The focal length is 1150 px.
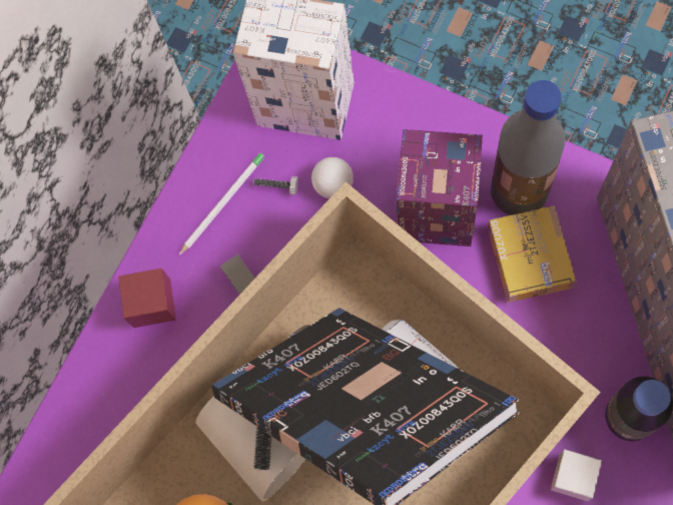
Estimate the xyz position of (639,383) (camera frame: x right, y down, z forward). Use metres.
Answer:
(0.273, 0.118, 1.030)

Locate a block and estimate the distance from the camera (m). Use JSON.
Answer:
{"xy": [576, 475], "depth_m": 1.065}

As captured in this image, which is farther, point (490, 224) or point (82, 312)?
point (82, 312)

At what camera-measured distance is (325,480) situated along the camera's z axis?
1111 mm

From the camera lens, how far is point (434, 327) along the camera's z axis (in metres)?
1.148

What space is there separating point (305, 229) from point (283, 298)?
101 millimetres

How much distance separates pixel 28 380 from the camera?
1597 mm

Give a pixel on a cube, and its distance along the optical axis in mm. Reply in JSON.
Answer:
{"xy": [146, 298], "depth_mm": 1134}

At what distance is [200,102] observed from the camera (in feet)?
7.358

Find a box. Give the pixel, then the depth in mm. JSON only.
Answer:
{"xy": [439, 185], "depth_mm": 1059}

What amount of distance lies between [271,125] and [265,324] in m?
0.217

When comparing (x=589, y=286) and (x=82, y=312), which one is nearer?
(x=589, y=286)

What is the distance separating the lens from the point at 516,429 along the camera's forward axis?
1.113 metres

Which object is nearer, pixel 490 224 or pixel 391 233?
pixel 391 233

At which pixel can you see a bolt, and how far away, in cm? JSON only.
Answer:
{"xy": [279, 184], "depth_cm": 119.3}

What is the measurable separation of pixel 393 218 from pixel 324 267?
0.087 meters

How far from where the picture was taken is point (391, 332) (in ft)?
3.441

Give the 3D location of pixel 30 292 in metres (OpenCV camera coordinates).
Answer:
(-0.393, 0.051, 1.480)

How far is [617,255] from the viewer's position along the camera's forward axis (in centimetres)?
114.7

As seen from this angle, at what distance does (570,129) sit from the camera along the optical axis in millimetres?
2176

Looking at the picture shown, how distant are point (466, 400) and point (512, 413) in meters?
0.038
